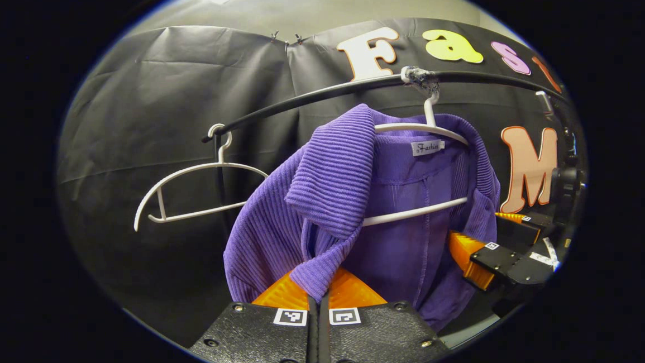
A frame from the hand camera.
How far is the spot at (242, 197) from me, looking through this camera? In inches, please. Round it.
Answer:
19 inches
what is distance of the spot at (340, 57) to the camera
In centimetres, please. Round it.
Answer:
56 centimetres
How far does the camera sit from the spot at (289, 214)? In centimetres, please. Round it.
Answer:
12 centimetres
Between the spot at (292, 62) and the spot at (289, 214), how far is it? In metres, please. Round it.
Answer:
0.90 metres
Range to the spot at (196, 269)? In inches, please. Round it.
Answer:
14 inches
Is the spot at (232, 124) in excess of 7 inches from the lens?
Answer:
yes
